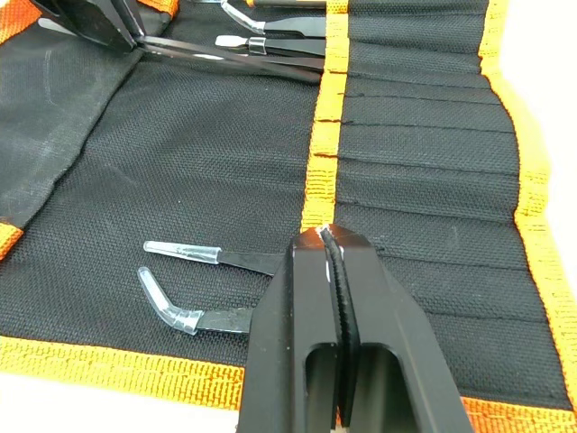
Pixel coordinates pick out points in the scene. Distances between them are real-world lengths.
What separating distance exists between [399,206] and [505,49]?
0.094m

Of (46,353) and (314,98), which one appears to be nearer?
(46,353)

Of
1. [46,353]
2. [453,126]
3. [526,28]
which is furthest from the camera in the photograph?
[526,28]

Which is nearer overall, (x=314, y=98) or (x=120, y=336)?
(x=120, y=336)

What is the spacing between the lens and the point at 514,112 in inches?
5.19

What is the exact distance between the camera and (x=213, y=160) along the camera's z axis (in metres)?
0.128

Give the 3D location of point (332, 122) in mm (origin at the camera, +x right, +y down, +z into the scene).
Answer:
(15, -34, 133)

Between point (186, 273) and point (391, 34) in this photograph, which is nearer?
point (186, 273)

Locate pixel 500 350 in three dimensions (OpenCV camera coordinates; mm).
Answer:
(51, 34, 87)

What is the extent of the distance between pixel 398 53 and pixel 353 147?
0.196 feet

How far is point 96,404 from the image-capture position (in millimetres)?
89

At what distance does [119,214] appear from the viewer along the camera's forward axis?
0.386 ft

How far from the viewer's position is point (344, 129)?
130 millimetres

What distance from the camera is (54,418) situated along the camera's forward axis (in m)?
0.088

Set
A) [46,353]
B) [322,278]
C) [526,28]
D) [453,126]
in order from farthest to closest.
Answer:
[526,28], [453,126], [46,353], [322,278]

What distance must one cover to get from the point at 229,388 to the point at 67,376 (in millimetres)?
43

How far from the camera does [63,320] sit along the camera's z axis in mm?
99

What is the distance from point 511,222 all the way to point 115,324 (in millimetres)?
120

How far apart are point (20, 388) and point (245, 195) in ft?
0.265

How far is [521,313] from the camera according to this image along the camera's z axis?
0.305ft

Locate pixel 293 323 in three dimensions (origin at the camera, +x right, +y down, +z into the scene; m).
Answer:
(0.000, 0.019, 0.060)

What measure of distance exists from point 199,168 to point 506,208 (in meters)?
0.101

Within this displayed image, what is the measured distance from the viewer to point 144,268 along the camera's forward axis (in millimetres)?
105
